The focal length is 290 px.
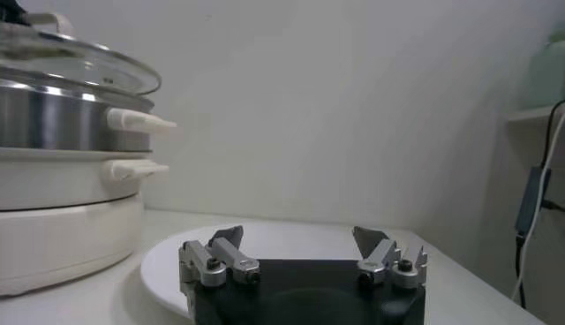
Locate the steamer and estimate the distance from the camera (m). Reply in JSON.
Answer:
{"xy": [61, 191], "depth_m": 0.298}

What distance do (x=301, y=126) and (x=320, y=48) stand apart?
7.30 inches

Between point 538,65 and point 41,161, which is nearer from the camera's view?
point 41,161

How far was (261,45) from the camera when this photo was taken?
2.209ft

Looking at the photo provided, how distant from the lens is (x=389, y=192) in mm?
704

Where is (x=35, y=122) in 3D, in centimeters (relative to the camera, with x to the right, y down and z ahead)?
(-23.6, -4.1, 27.4)

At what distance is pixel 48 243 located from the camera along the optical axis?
29.1 cm

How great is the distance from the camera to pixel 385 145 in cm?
69.4

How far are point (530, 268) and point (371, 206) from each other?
0.367 metres

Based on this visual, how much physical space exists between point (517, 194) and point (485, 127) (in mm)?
188

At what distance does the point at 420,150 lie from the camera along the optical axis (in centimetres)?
69.6

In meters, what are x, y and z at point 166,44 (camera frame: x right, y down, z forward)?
(-0.277, -0.281, 0.674)

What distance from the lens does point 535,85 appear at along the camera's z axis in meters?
0.655

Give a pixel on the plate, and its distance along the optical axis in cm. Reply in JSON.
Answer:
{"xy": [169, 255], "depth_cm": 35.8}

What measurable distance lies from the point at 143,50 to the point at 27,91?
0.462m

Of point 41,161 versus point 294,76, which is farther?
point 294,76

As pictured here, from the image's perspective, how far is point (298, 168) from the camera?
696 millimetres

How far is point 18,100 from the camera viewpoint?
266 millimetres
